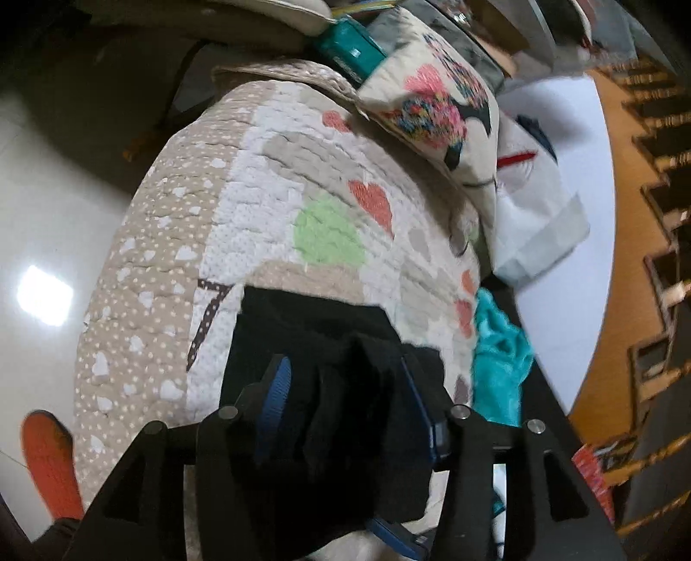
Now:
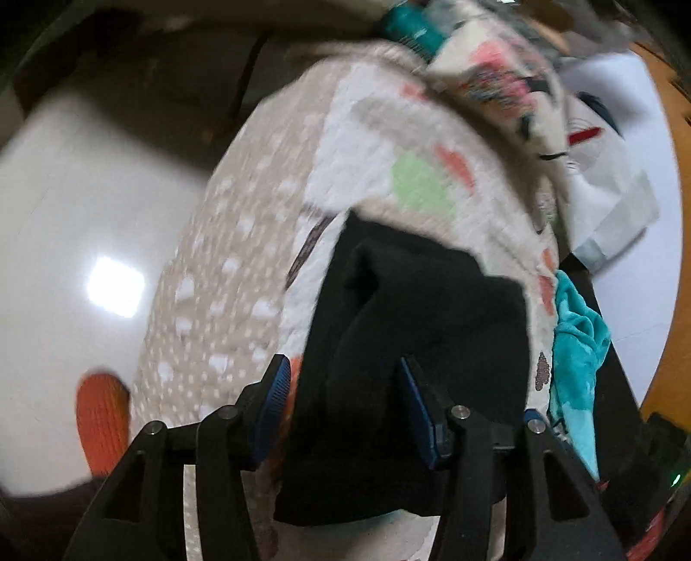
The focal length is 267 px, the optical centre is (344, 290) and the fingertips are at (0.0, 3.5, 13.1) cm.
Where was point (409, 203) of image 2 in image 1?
[313, 256]
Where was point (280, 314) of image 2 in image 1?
[184, 396]
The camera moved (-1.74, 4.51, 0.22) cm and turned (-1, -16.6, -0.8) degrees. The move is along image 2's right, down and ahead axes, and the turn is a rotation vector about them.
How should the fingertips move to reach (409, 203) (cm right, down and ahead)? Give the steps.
Same point in image 1: (313, 256)
Lens distortion: too large to triangulate
Depth ≈ 22.2 cm
Right of the camera ≈ 5.7 cm
Down from the camera ≈ -7.8 cm
From the fingertips = (right, down, depth) - fingertips = (5.7, -7.8, 22.2) - (0.0, 3.5, 13.1) = (5.7, -11.3, 9.1) cm
If I closed now, would that point be between the fingertips? no
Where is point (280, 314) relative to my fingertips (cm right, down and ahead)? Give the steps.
Same point in image 1: (184, 396)
Lens distortion: too large to triangulate
Depth ≈ 15.1 cm
Right of the camera = (x - centre x) · depth / focal length = (280 - 344) · 15.1 / 267 = -3.6 cm
Down from the camera = (y - centre y) · depth / focal length = (314 - 290) · 15.1 / 267 = 1.4 cm
From the fingertips = (right, down, depth) - fingertips = (-3.6, 1.4, 15.1) - (0.0, 3.5, 13.1) = (-3.6, -2.1, 2.0) cm
If I closed now, would that point be between the fingertips? no
